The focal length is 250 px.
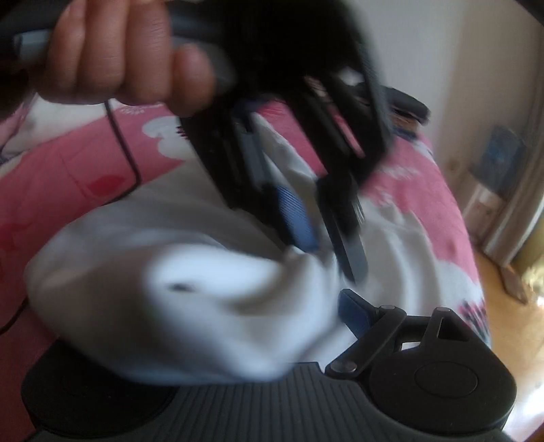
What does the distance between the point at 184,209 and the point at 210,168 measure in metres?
0.041

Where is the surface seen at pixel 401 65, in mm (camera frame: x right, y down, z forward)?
(792, -1019, 1135)

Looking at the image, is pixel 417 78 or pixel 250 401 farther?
pixel 417 78

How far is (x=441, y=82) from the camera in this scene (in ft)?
3.500

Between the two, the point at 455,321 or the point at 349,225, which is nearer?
the point at 455,321

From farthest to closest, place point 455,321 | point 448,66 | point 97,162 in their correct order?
point 448,66
point 97,162
point 455,321

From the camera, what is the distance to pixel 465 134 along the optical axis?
115.8 cm

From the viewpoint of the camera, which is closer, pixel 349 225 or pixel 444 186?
pixel 349 225

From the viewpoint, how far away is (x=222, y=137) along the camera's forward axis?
0.502 ft

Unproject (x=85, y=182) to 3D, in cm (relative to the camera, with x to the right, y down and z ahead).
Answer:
(-23.4, -6.7, 25.8)

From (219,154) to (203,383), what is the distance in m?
0.137

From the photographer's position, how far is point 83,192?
243 millimetres

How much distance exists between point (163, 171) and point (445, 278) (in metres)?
0.347

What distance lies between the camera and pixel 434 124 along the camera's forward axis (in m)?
1.241

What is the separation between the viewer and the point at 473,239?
1243mm

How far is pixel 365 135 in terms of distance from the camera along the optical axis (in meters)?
0.105

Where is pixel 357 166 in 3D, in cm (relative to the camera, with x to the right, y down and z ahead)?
(4.3, -3.4, 11.7)

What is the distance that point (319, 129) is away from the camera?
0.119 meters

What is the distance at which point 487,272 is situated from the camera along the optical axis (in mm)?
1033

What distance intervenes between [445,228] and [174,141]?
0.418 meters

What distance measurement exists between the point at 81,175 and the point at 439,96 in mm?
1719

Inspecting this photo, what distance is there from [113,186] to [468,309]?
40.8 cm

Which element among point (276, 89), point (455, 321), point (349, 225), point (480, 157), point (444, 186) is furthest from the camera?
point (480, 157)
